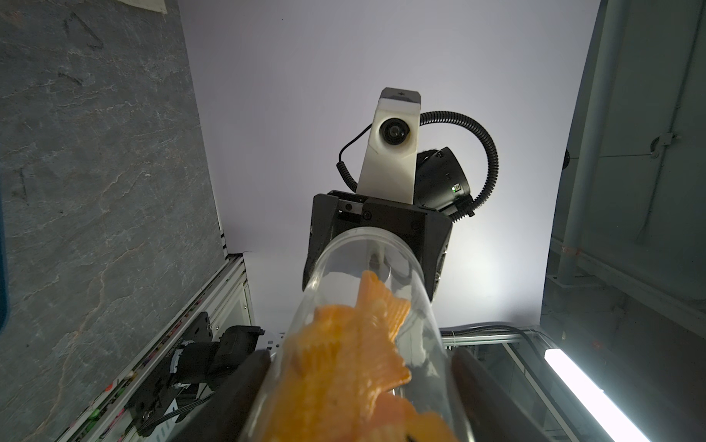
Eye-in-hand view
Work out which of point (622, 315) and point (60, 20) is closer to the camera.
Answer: point (60, 20)
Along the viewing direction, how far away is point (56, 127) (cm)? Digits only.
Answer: 28.1
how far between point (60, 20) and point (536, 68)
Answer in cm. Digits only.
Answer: 84.2
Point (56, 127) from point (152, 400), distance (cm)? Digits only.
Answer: 36.8
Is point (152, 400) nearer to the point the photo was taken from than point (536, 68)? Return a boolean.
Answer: True
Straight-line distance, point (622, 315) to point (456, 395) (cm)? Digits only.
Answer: 328.1
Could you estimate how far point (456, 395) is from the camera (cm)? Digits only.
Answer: 8.3
